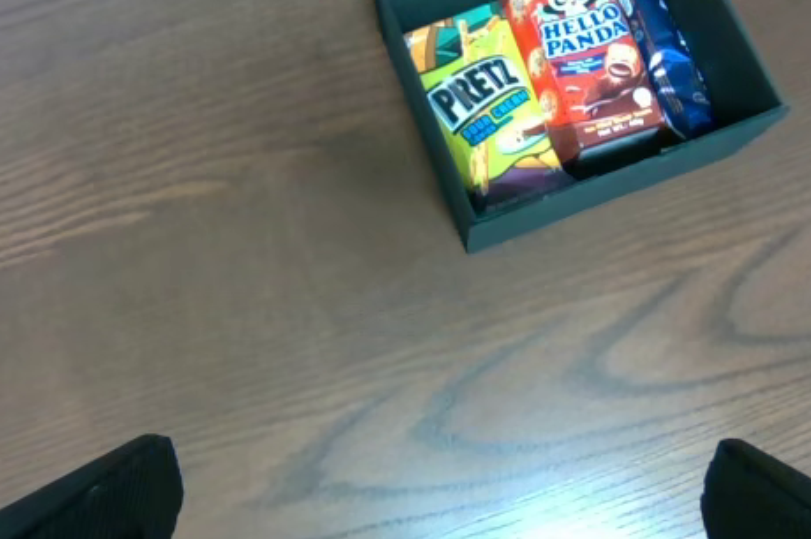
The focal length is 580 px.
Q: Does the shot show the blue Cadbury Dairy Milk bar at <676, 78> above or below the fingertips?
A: above
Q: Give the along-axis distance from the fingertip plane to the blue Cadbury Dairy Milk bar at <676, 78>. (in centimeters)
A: roughly 32.6 centimeters
